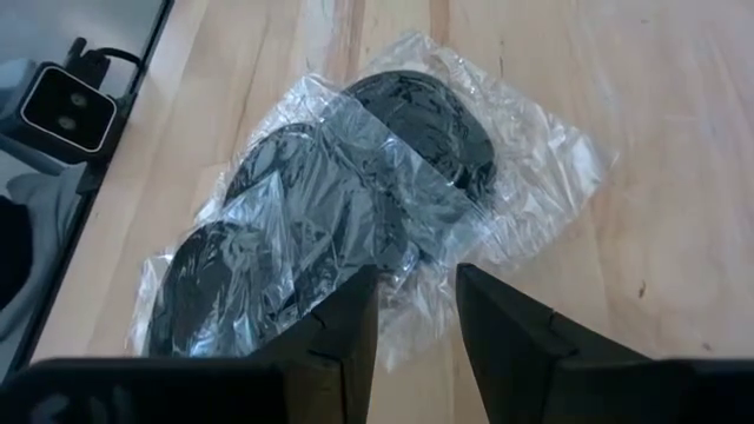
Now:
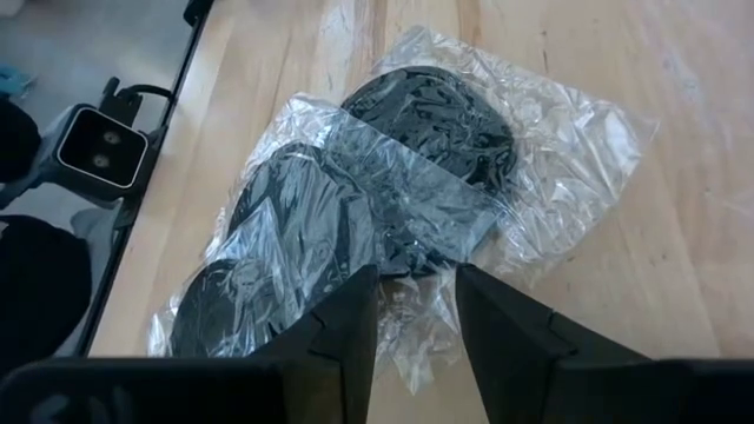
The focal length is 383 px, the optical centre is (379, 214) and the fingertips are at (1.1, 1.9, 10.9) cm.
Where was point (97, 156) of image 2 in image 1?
[62, 117]
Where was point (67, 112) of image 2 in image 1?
[25, 68]
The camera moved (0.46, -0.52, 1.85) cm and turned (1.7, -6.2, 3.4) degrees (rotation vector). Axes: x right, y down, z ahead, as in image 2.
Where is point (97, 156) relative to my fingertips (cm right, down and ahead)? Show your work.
Same point in image 1: (62, 117)
Lens distortion: small
With the camera's turn undone = (62, 117) rotated by (-1.7, 6.2, -3.4) degrees = (124, 152)
Shift in x = 124 - 97 = 27 px
Pixels from centre = 124 - 379 = -255 px
Depth = (focal length * move right - pixels from centre * move ahead) / shift = (383 * 0.46 - (-255) * 1.85) / 27 = (176.18 - (-471.75)) / 27 = 647.93 / 27 = 24.0 cm
Right of the camera ~ -17.9 cm
Down from the camera ~ -3.7 cm
From the fingertips = (right, down, depth) - fingertips = (-17.9, -3.7, 24.0) - (1.1, 1.9, 10.9) = (-19.0, -5.6, 13.1) cm
Between the fingers? no
